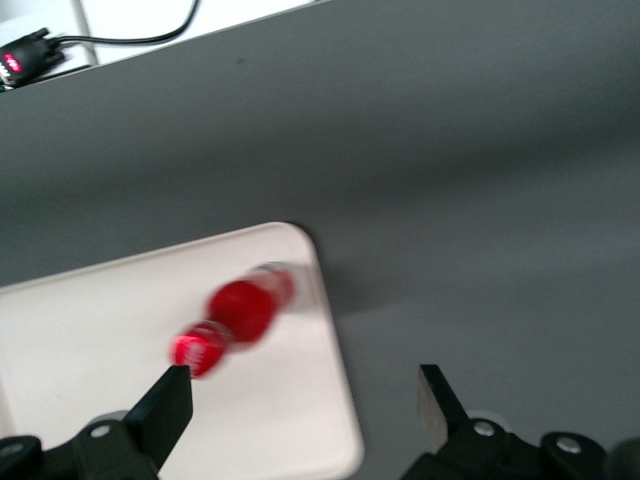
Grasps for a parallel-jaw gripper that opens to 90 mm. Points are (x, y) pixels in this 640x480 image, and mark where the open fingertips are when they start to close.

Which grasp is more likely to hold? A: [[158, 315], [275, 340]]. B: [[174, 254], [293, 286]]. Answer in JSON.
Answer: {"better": "A", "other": "misses"}

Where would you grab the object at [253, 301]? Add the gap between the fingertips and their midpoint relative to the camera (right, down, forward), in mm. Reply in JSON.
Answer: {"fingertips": [[199, 294], [255, 353]], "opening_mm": 50, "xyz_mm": [-59, 51, 234]}

